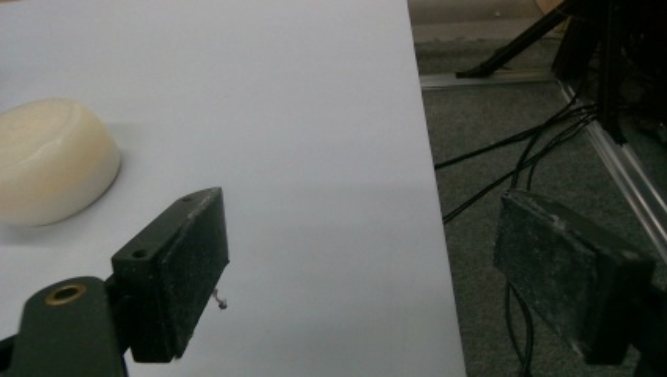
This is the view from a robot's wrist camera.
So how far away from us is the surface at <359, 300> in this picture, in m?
about 0.12m
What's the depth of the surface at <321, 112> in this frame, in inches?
about 8in
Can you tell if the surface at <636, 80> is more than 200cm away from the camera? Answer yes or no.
no
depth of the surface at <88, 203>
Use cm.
about 17cm
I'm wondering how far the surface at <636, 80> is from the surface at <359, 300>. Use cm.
about 147cm
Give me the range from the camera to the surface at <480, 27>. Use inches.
about 66in
